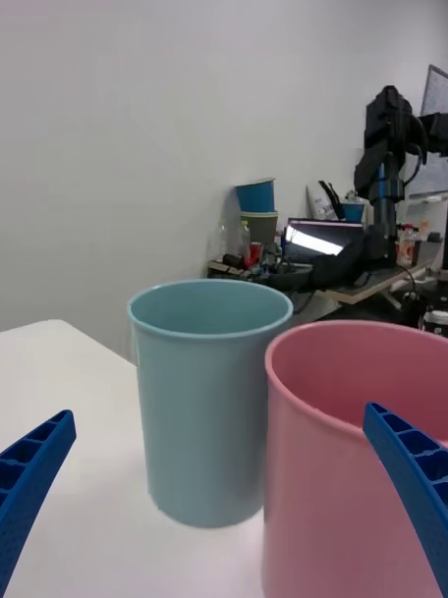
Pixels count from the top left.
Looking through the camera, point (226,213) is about 199 cm away.
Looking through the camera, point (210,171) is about 185 cm away.
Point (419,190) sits 312 cm from the camera.
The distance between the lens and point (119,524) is 39 cm.
